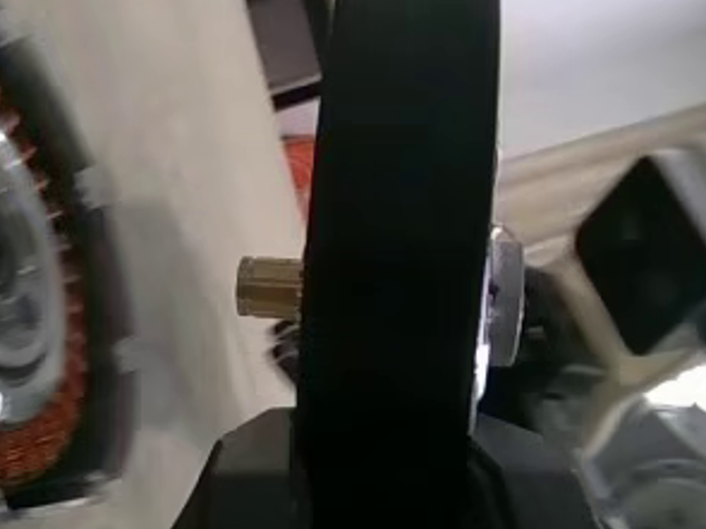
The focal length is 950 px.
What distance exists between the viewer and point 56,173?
0.21 meters

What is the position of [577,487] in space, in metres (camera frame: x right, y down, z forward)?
(0.018, 0.018, 0.078)

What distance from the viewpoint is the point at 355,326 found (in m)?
0.08

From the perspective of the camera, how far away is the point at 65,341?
0.18 metres

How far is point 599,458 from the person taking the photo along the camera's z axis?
0.29 metres

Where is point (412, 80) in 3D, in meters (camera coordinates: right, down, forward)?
(0.005, -0.016, 0.088)

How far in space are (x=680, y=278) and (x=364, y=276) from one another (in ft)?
0.56

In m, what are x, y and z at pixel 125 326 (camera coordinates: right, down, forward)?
(-0.053, 0.015, 0.217)

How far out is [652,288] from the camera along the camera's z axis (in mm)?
243

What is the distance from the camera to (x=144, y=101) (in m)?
0.37

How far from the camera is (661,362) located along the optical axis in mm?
250

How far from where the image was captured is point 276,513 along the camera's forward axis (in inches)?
2.86

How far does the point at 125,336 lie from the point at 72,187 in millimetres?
36

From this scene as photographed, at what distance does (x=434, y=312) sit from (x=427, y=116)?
0.058ft

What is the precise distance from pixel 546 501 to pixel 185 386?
25.7 centimetres

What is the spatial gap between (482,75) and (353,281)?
2.3 centimetres

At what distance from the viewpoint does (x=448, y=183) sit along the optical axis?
8.5 centimetres
